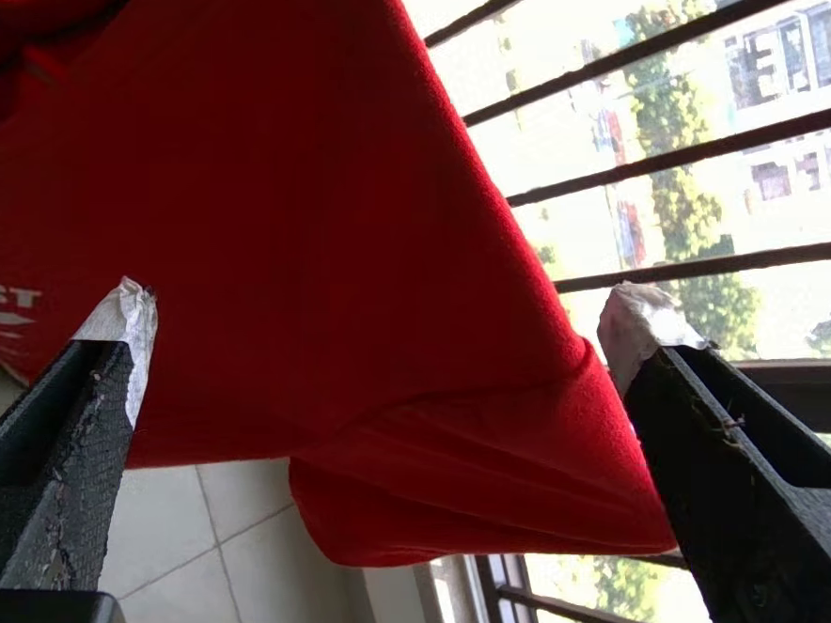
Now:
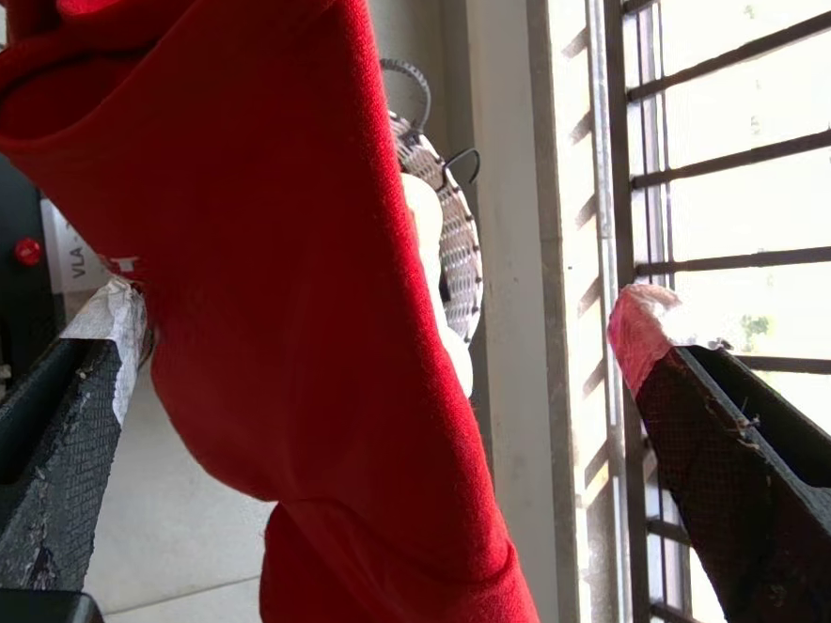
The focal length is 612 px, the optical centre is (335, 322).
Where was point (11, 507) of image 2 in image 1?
on the gripper
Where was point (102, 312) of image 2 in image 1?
on the gripper
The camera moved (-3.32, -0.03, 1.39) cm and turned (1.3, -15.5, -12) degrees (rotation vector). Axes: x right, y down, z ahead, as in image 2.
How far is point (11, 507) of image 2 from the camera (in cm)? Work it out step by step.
Same point in image 1: it moves with the camera, so can't triangulate
Depth by eye ≈ 6.8 cm
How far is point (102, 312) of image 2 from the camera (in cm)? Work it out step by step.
Same point in image 1: it moves with the camera, so can't triangulate
Depth by eye ≈ 10.4 cm
